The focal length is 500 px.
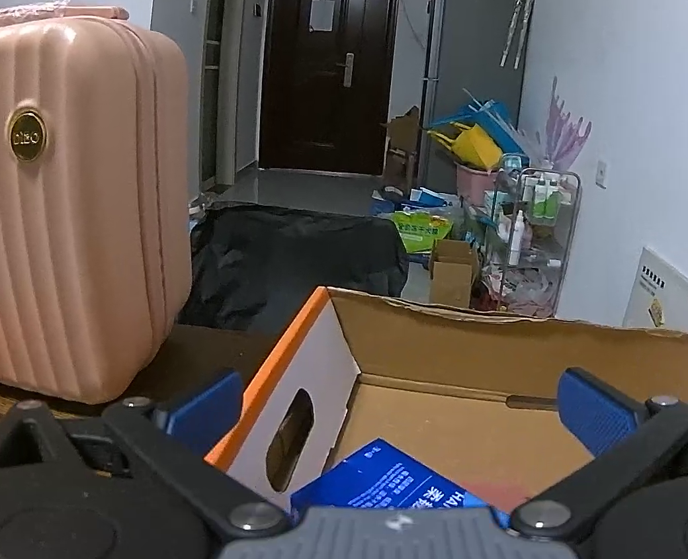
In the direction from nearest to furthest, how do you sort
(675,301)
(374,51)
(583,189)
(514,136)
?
(675,301)
(583,189)
(514,136)
(374,51)

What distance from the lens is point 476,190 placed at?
233.2 cm

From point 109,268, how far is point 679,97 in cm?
134.1

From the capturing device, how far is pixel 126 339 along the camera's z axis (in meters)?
0.272

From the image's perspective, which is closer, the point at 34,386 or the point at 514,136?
the point at 34,386

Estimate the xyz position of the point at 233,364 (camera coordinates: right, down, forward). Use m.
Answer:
(-0.082, 0.063, 0.356)

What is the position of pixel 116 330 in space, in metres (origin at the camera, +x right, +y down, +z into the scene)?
(-0.131, 0.030, 0.263)

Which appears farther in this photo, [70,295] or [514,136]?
[514,136]

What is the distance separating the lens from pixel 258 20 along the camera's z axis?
384.9cm

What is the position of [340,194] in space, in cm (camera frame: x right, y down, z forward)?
(-3.3, -66.7, 388.6)

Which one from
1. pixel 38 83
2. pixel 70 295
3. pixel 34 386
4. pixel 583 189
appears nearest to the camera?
pixel 38 83

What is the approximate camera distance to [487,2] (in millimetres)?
2341

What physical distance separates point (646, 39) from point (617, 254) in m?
0.688

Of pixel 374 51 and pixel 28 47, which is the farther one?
pixel 374 51

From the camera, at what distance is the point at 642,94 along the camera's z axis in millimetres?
1208

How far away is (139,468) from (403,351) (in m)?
0.261

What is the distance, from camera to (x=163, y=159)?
0.293m

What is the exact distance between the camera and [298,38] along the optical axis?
4081 mm

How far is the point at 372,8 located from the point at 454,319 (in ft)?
14.290

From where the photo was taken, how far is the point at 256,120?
14.428 ft

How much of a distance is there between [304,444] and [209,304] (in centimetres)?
87.9

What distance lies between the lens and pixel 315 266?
1.071 m

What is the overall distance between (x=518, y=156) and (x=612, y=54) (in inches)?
26.14
